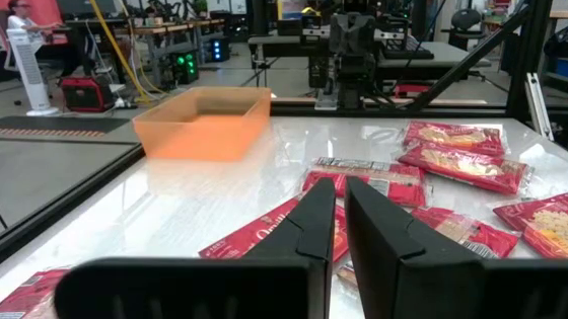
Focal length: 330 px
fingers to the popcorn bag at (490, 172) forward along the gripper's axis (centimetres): 32.2
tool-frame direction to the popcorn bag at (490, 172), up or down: down
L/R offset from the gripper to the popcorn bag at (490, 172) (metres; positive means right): 0.245
